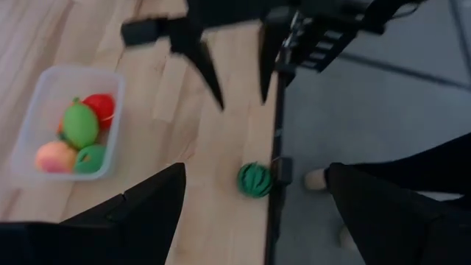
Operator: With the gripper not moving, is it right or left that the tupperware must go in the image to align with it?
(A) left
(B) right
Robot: B
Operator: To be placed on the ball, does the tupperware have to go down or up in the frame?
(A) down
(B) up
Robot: A
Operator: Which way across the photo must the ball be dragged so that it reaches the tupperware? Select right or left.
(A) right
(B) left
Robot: B
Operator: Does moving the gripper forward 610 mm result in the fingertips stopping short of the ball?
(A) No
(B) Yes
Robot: A
